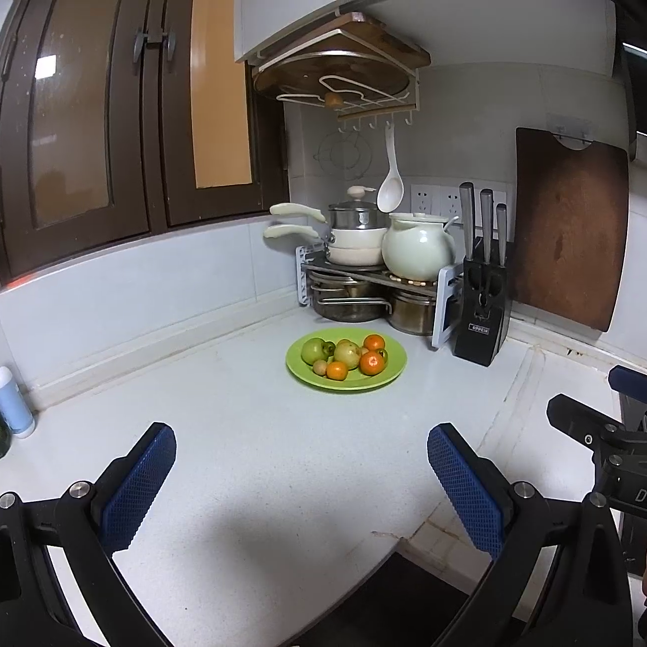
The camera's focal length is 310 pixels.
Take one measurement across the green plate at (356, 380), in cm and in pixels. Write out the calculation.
Real size ≈ 22.1 cm
Edges: (285, 359), (406, 359)
Apparent size = 406 - 285 = 121 px
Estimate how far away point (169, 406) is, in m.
0.472
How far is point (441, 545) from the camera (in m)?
0.233
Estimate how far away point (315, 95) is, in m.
0.490
